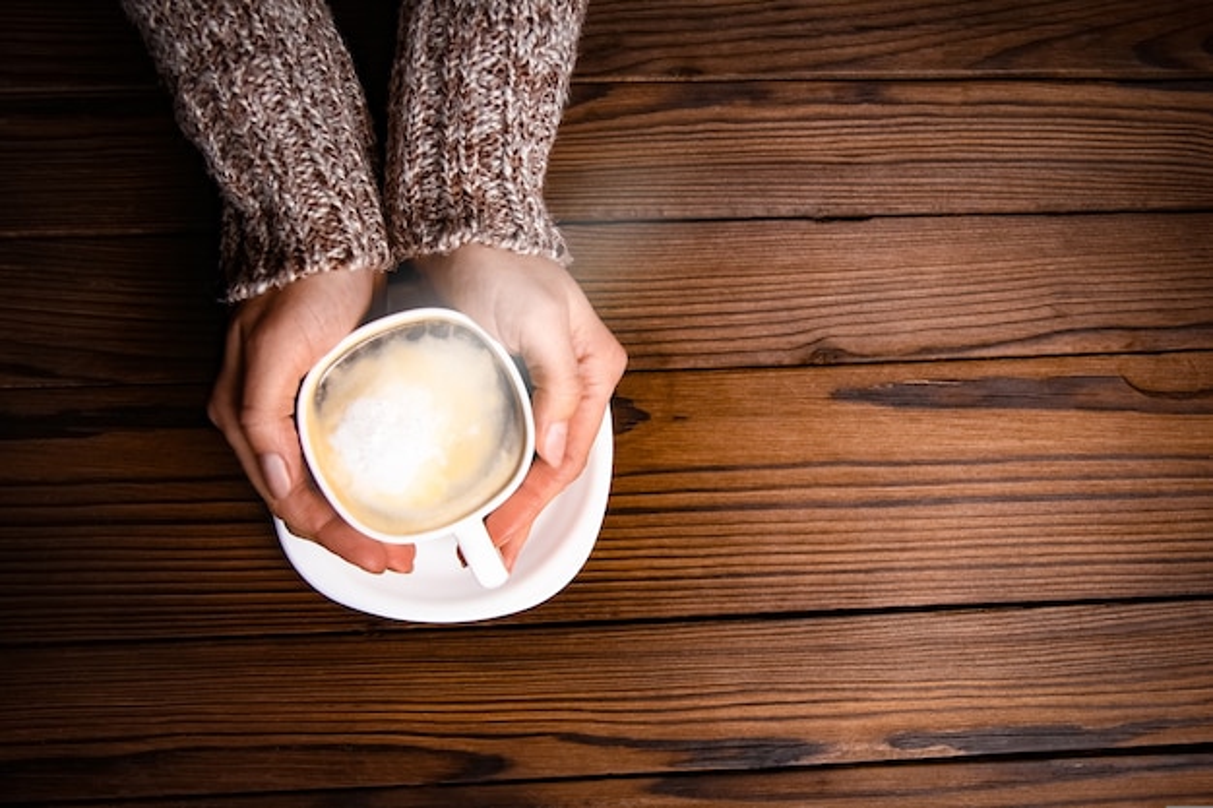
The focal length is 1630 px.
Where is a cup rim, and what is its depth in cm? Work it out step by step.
Location: (373, 334)
Opposite edges: (303, 380), (533, 456)
Apparent size = √((533 − 303)² + (456 − 380)²) = 242 px
Real size ≈ 9.4 cm
Depth = focal length × real size ÷ apparent size = 1630 × 9.4 ÷ 242 = 63.3 cm
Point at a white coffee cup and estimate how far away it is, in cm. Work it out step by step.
Location: (419, 431)
Opposite edges: (365, 326), (498, 586)
Apparent size = √((498 − 365)² + (586 − 326)²) = 292 px
Real size ≈ 11.5 cm
Depth = focal length × real size ÷ apparent size = 1630 × 11.5 ÷ 292 = 64.2 cm
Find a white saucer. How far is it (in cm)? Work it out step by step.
Location: (458, 582)
Opposite edges: (322, 593), (601, 524)
Apparent size = √((601 − 322)² + (593 − 524)²) = 287 px
Real size ≈ 13.4 cm
Depth = focal length × real size ÷ apparent size = 1630 × 13.4 ÷ 287 = 76.1 cm
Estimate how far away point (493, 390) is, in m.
0.647
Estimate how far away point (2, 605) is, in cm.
79.1
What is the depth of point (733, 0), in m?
0.856
